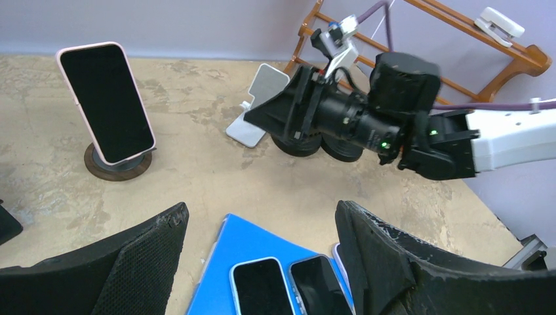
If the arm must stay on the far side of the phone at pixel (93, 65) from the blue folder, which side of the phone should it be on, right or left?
left
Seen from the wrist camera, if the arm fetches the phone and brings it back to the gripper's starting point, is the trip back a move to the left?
no
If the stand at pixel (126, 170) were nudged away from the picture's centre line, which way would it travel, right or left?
left
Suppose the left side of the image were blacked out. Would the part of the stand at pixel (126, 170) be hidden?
yes
